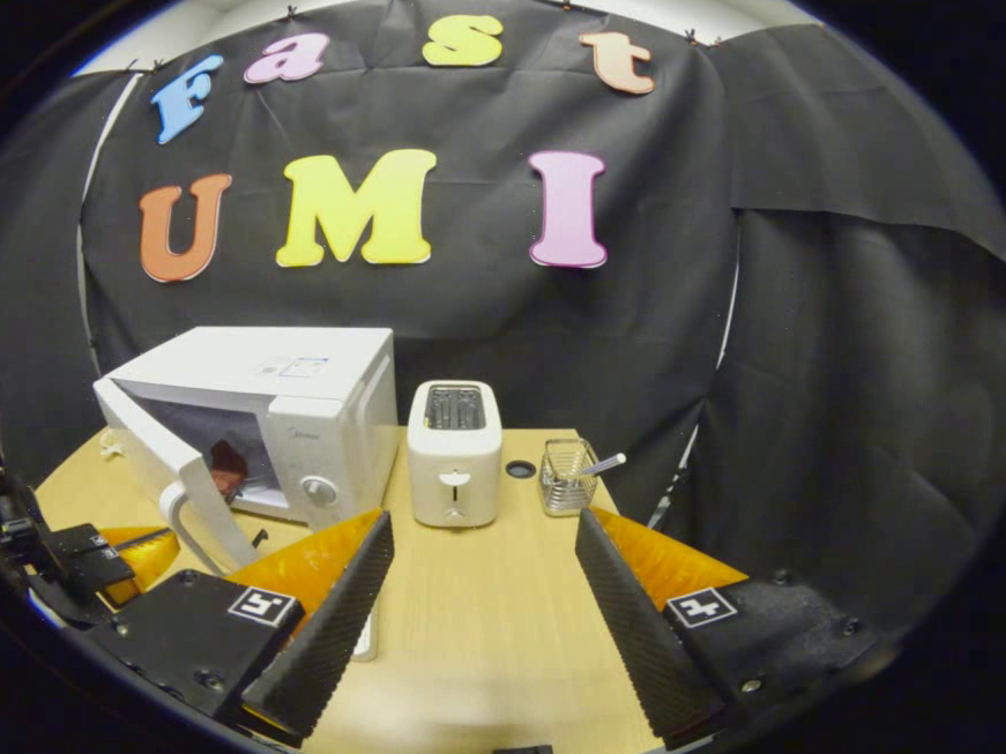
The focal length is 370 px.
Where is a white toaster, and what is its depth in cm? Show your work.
Pixel: (452, 417)
Edge pixels: (408, 453), (500, 453)
Span in the image = 500 - 408 = 92 px
True span ~ 11.7 cm
Depth = focal length * true span / span in the image = 370 * 11.7 / 92 = 47.1 cm
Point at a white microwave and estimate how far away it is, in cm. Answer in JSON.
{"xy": [267, 400], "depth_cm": 35.2}
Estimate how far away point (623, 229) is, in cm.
72.5
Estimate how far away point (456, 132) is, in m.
0.668
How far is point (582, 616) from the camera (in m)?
0.335
